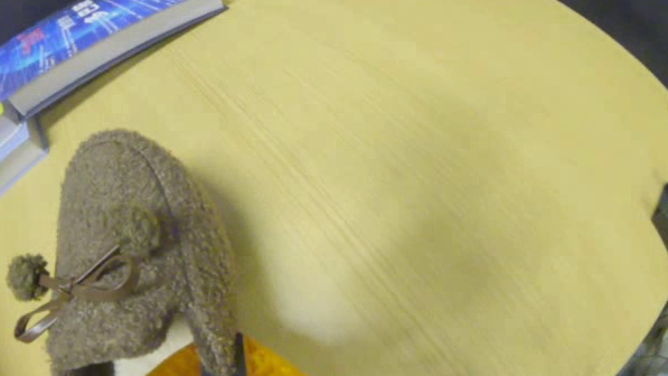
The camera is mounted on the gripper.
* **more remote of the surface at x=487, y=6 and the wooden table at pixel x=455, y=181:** The surface at x=487, y=6
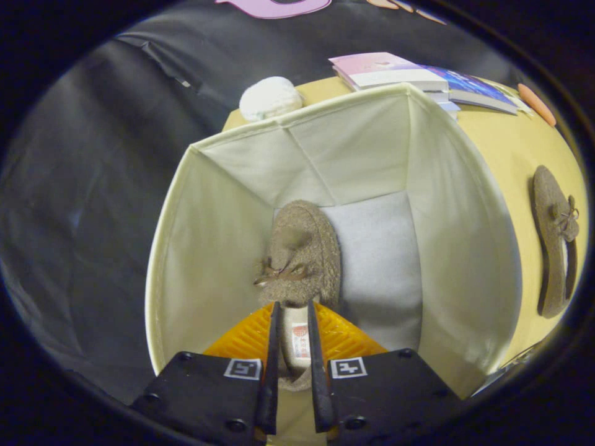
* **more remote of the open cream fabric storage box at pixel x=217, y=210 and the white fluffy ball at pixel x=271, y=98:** The white fluffy ball
